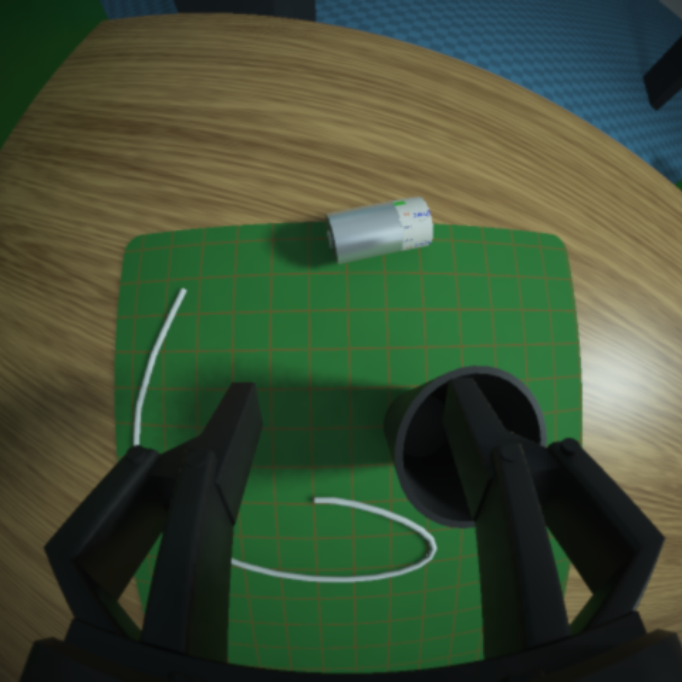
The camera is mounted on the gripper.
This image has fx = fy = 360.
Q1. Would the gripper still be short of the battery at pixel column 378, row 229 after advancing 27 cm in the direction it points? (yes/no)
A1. No

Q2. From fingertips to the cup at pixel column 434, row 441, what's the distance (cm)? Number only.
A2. 13.8

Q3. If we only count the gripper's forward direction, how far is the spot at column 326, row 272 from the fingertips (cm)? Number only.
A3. 14.6

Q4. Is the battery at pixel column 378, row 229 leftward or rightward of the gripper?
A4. right

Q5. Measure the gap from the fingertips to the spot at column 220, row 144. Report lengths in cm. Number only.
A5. 24.6

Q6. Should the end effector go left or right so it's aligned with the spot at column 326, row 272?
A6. left

